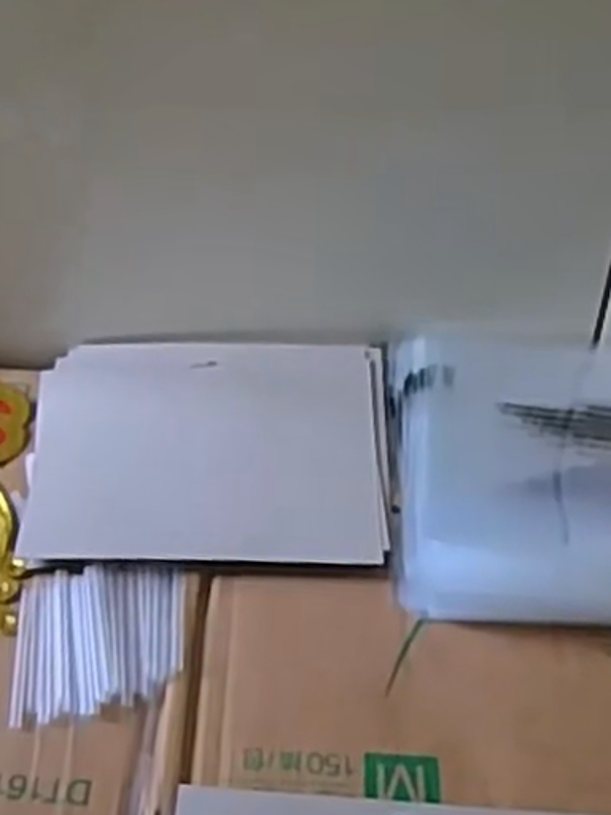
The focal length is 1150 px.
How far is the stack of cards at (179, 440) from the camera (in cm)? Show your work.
Endpoints: (29, 460), (385, 462)
True size: about 20.6 cm
Apparent size = sqrt((385 - 29)^2 + (462 - 460)^2) = 356 px
Distance = focal length * true size / apparent size = 1150 * 20.6 / 356 = 66.5 cm
